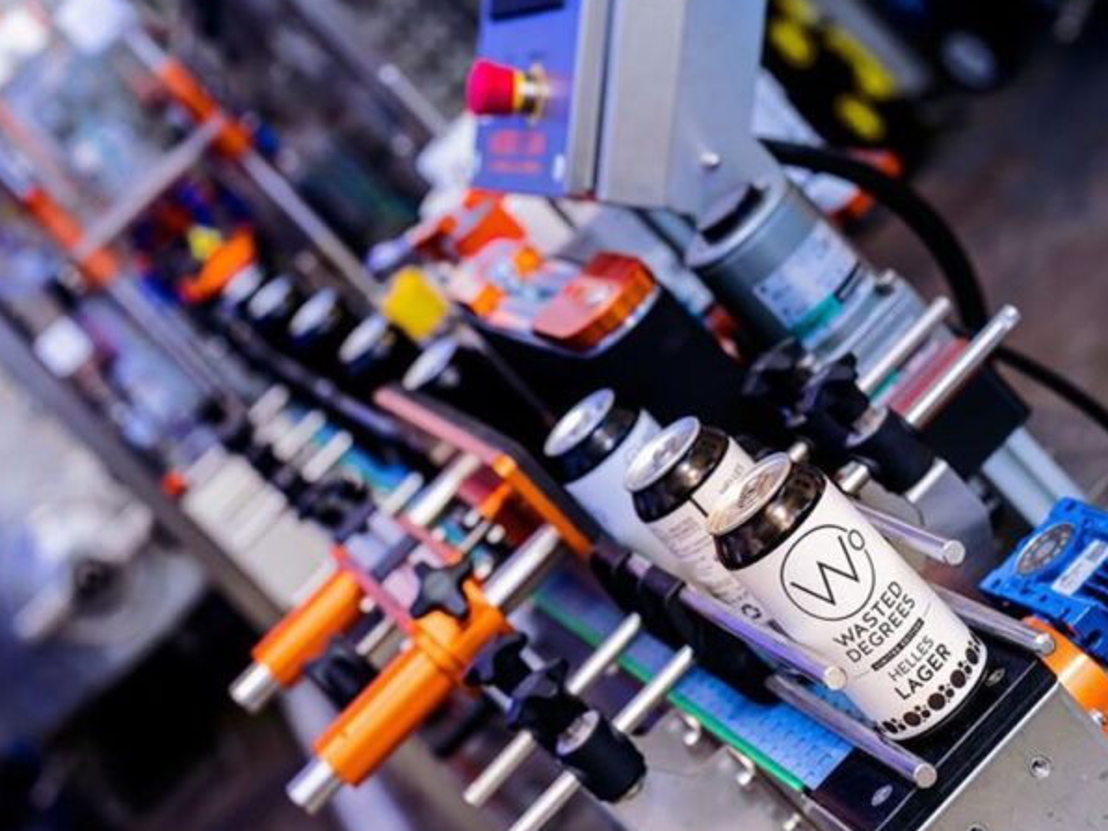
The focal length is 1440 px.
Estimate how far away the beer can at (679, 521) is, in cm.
100.3
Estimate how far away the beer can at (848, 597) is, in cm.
89.1
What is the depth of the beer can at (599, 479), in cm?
123.0
